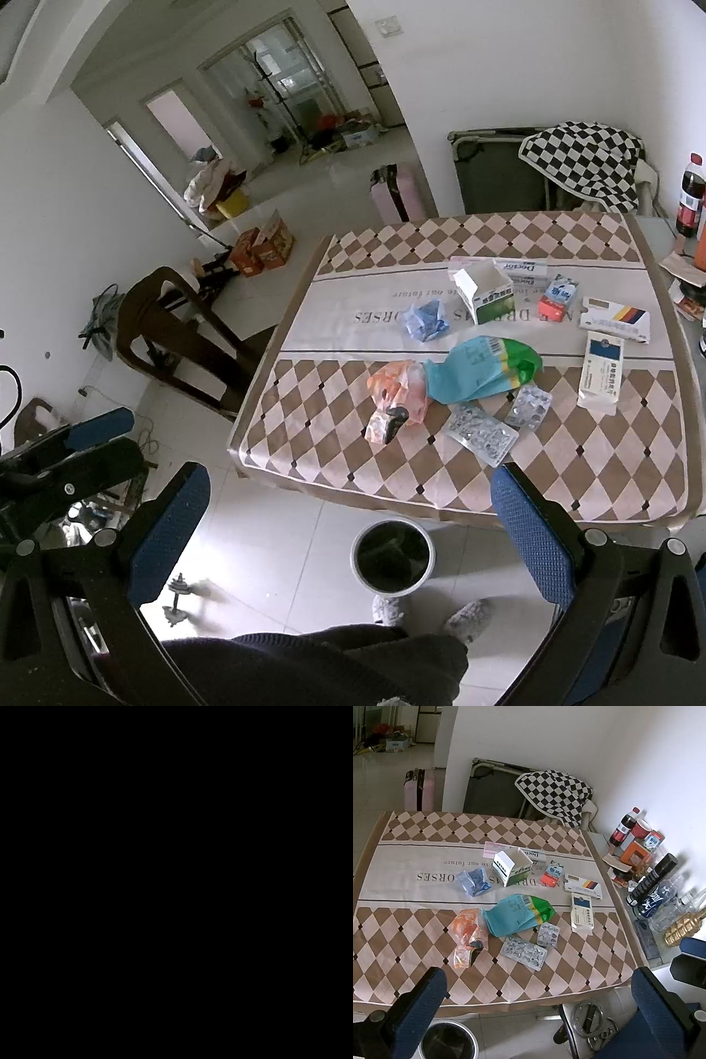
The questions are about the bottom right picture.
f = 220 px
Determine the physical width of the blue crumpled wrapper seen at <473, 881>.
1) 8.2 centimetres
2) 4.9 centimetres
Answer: 1
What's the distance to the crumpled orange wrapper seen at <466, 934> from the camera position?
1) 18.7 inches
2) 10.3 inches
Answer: 1
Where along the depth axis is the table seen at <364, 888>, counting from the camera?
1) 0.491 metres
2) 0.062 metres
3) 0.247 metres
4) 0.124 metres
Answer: 1
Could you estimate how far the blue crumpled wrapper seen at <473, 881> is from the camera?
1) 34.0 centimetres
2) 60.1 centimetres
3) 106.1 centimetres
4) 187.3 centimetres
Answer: 2
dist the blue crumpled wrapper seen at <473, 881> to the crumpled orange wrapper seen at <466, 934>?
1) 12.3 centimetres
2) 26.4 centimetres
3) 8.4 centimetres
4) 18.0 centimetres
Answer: 4
